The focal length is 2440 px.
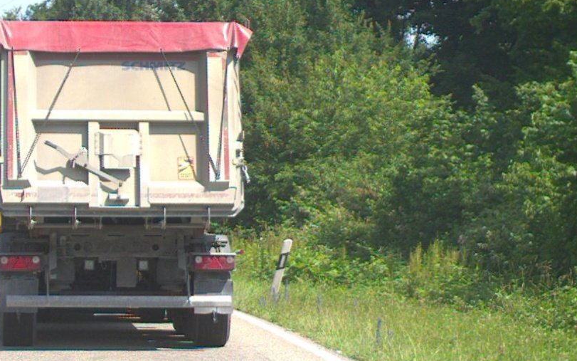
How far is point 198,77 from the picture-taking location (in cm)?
2454

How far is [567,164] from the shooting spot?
1554 inches

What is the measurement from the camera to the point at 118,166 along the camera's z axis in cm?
2401

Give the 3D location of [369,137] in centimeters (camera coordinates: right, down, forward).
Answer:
(211, -111, 6369)

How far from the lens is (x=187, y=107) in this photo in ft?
80.0

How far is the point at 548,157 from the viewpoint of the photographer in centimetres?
4346

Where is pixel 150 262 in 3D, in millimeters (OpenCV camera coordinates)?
(-1402, 827, 24769)

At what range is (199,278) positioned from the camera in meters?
24.8

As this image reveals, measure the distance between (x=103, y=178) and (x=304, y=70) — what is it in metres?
48.8

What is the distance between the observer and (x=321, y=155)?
64.0 meters

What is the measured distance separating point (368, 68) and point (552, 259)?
25857 mm

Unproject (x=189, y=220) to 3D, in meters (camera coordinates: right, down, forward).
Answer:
(-1.09, 0.44, 26.92)

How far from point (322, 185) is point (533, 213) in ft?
67.8

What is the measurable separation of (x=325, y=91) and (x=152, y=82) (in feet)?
135

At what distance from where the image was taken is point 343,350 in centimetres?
2493

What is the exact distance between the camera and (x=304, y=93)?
68.1 meters
